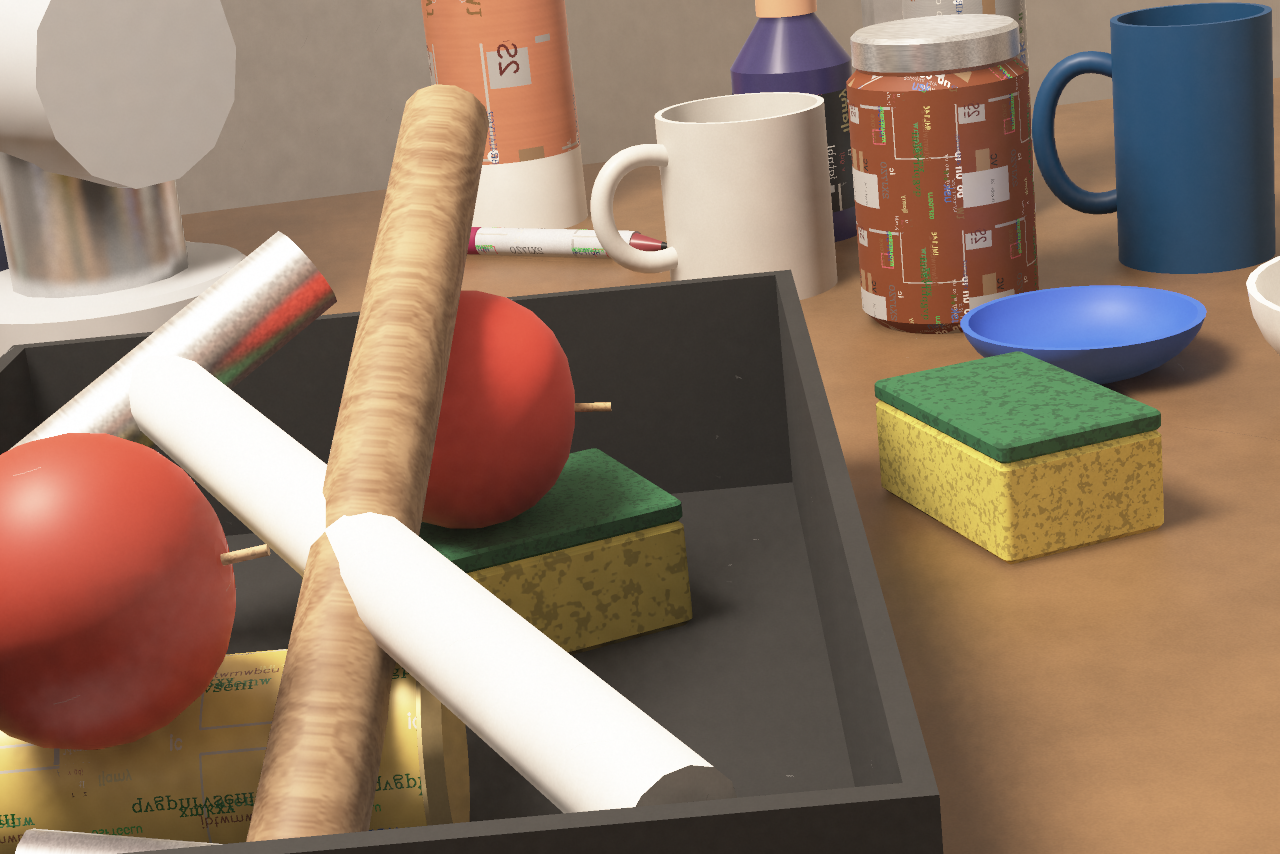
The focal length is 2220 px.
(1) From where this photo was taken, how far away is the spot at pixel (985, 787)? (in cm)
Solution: 53.0 centimeters
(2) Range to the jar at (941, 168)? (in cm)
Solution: 88.9 centimeters
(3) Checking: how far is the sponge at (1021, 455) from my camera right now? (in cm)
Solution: 65.4 centimeters
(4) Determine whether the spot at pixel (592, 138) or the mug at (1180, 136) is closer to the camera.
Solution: the mug at (1180, 136)
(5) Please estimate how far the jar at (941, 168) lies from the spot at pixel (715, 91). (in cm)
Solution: 331.9 centimeters
